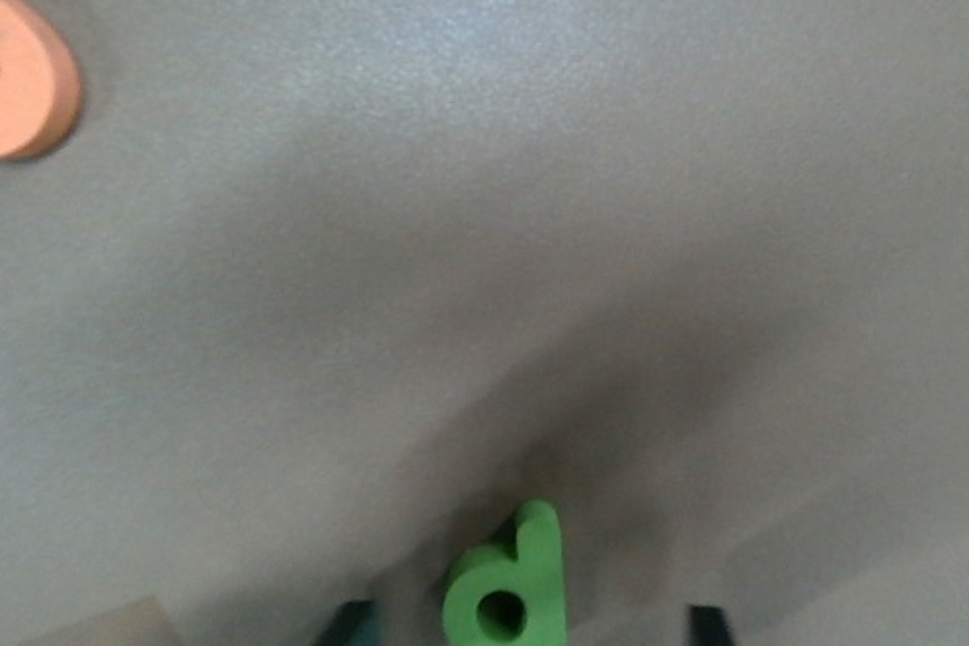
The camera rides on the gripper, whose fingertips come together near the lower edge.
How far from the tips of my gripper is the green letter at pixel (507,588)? 0.022 m
